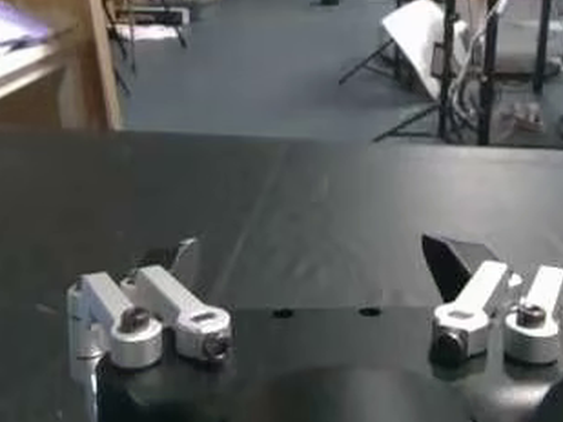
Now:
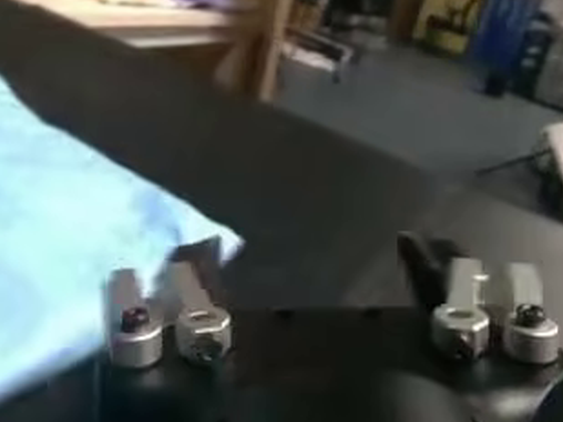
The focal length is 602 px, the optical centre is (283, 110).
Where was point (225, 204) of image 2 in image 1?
[100, 248]
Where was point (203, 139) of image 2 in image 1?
[63, 194]
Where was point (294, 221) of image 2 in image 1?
[161, 237]
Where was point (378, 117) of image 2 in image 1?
[234, 65]
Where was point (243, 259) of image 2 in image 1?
hidden
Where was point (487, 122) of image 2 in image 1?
[333, 32]
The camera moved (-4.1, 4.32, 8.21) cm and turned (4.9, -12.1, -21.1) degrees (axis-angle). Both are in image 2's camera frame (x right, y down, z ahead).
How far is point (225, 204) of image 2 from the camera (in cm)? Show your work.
Same point in image 1: (100, 248)
Lens distortion: small
Corrected for the turn = (100, 248) rotated by (-4.9, 12.1, 21.1) degrees = (183, 243)
Parallax in x = 183 - 225 = -42 px
Pixels from centre = 183 - 283 = -100 px
Depth = (focal length * move right - pixels from centre * move ahead) / parallax = (602 * (-4.1) - (-100) * 8.21) / (-42) = (-2468.2 - (-821)) / (-42) = -1647.2 / (-42) = 39.2 cm
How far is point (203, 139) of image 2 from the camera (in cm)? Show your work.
Same point in image 1: (63, 194)
Lens distortion: small
Corrected for the turn = (63, 194) rotated by (-4.9, 12.1, 21.1) degrees = (171, 181)
Parallax in y = 181 - 139 = 42 px
Pixels from centre = 181 - 110 = 71 px
Depth = (focal length * move down - pixels from centre * move ahead) / parallax = (602 * 4.32 - 71 * 8.21) / 42 = (2600.64 - 582.91) / 42 = 2017.73 / 42 = 48.0 cm
